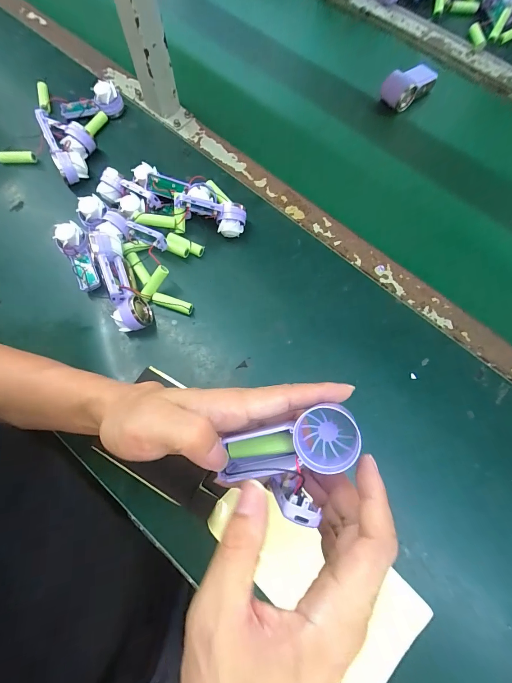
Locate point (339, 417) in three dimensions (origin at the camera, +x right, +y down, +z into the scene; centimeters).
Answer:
(5.6, 5.0, 21.2)

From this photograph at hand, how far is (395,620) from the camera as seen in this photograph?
31.0 cm

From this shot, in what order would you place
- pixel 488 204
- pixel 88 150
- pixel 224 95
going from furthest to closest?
1. pixel 488 204
2. pixel 224 95
3. pixel 88 150

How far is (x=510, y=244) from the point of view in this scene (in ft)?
1.533

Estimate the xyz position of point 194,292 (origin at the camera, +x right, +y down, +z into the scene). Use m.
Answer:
(-0.082, -0.065, 0.421)

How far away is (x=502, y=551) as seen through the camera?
335 mm

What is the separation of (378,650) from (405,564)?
79mm

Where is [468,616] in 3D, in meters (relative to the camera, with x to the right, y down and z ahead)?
(0.212, 0.275, 0.317)

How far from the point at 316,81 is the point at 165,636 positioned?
0.911 metres

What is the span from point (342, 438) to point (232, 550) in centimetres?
9.7

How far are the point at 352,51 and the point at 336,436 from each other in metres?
0.755

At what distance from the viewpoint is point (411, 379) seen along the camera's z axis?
383 millimetres

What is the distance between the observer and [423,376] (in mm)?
384

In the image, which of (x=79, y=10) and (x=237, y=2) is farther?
(x=79, y=10)

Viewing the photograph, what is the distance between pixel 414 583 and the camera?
325 mm

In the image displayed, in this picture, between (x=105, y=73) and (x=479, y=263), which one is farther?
(x=105, y=73)

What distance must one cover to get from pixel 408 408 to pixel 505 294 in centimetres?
23.5

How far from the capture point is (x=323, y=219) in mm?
444

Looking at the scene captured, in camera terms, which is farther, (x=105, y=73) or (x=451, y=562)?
(x=105, y=73)

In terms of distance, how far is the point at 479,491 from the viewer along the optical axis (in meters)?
0.353

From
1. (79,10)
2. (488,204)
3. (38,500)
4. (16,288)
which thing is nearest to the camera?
(38,500)

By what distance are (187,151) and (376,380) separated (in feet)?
1.433

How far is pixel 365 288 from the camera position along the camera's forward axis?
418 millimetres
